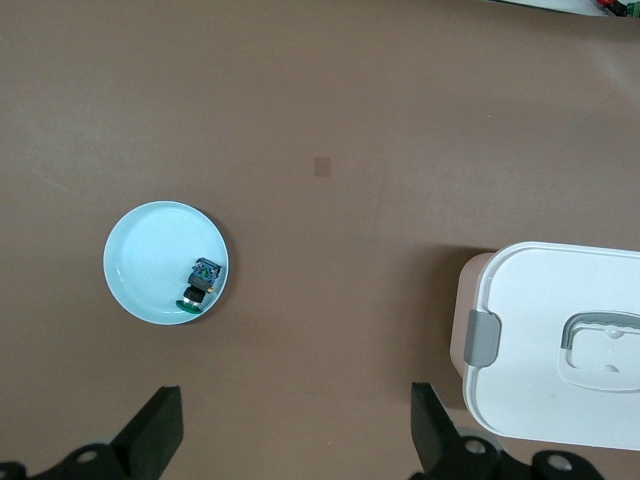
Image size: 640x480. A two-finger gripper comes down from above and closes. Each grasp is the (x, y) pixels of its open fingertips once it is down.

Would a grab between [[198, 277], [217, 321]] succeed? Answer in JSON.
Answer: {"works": false, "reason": "finger_hits_object"}

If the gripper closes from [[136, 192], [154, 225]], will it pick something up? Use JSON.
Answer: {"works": true}

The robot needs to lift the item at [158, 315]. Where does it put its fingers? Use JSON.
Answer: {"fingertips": [[177, 292], [187, 326]]}

